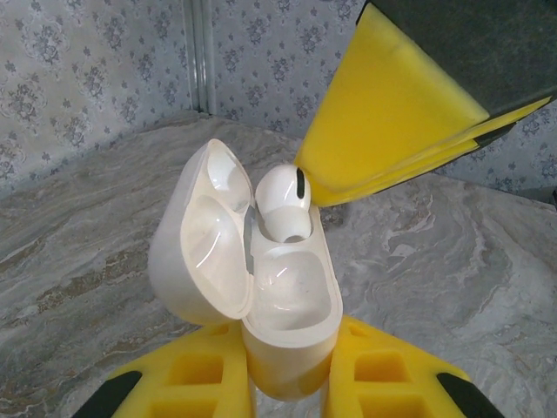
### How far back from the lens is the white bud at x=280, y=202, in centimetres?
9.0cm

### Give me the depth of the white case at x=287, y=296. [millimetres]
76mm

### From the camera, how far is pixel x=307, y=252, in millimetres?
84mm

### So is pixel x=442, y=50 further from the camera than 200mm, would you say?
no

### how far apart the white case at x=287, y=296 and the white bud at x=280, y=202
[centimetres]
2.5cm

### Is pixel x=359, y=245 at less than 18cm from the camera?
no

